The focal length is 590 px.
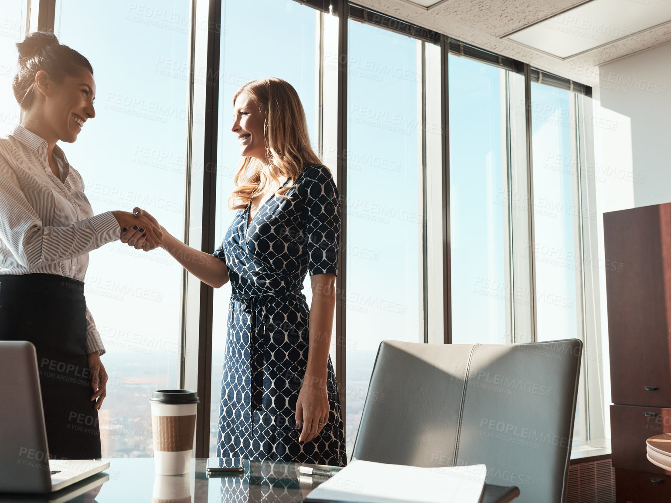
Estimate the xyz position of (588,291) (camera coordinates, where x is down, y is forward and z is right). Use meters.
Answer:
(0.30, 4.35, 1.87)

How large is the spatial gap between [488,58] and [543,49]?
35 centimetres

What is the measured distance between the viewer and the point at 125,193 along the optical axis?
96.8 inches

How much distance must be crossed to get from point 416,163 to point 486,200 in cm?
66

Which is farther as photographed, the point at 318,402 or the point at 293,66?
the point at 293,66

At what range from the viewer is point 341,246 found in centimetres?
311

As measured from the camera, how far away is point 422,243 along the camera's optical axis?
3.53 metres

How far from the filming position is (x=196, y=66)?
8.87ft

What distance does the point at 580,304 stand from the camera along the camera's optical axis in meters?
4.31

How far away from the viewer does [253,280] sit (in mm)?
1664

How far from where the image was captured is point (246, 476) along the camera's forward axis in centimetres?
98

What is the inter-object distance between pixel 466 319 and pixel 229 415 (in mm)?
2337

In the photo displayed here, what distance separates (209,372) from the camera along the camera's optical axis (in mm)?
2555

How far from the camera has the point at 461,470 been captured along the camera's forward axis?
2.58 ft

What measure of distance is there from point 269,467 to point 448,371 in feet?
1.44

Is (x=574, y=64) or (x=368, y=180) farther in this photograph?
(x=574, y=64)

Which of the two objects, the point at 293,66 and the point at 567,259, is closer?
the point at 293,66

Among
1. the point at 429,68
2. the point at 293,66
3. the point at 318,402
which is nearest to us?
the point at 318,402

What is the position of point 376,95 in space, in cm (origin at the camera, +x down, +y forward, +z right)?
(-90, 336, 23)

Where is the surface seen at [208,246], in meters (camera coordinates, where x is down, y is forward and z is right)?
(-0.02, 2.60, -0.57)

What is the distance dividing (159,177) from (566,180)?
304cm

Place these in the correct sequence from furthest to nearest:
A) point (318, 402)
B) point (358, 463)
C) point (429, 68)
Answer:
point (429, 68)
point (318, 402)
point (358, 463)

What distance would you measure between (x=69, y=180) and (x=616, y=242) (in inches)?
122
